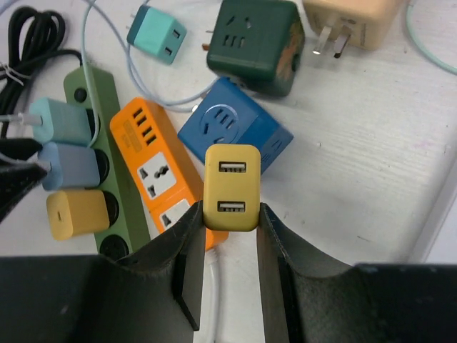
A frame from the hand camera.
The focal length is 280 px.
> Under the convention that brightness falls off with distance from the lens in a depth image, which object shows up more dimly, the yellow USB-C charger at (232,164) or the orange power strip?
the orange power strip
> If the yellow USB-C charger were perfectly sharp in this shot, would any blur on the orange power strip come from it being in front of the focus or behind the focus?
behind the focus
